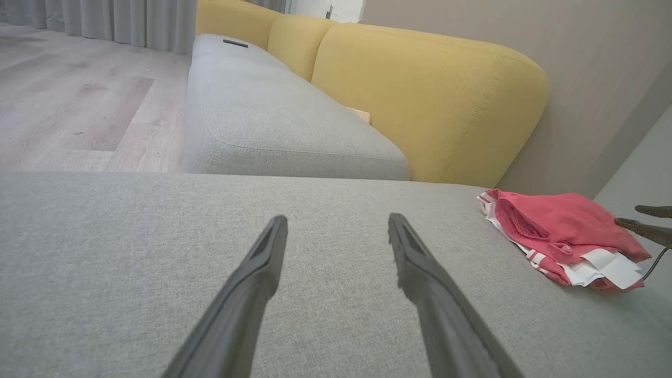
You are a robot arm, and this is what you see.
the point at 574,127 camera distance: 27 inches.
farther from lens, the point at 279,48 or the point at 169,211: The point at 279,48.
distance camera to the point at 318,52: 57 inches.
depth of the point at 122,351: 5 inches.
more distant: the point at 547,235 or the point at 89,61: The point at 89,61.
